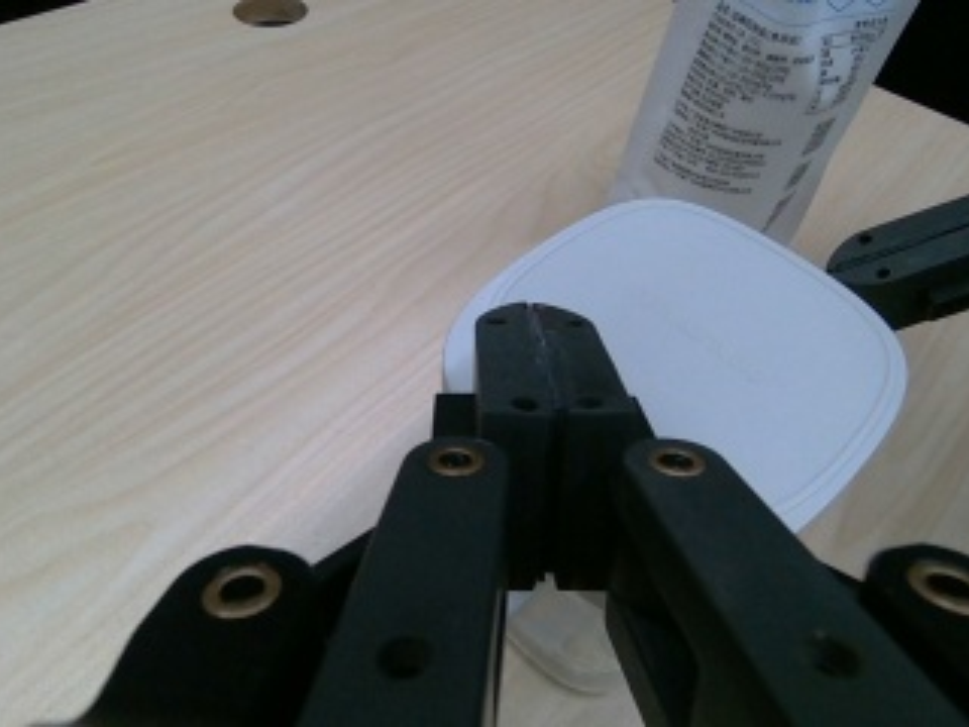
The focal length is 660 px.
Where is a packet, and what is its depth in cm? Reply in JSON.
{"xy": [767, 65], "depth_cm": 21.8}
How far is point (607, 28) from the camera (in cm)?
46.2
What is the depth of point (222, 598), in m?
0.059
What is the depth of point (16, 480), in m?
0.216
